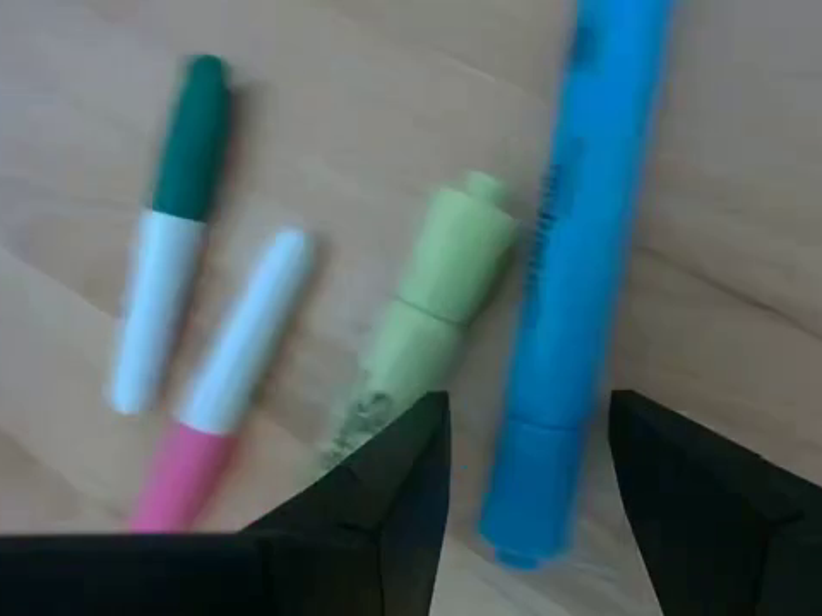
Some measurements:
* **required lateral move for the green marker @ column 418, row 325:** left
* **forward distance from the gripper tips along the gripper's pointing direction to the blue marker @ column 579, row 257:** 0.9 cm
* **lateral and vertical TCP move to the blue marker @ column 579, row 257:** right: 1.1 cm, up: 2.9 cm
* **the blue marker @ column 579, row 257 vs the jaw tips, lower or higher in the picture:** higher
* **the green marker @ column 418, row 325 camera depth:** 12.3 cm
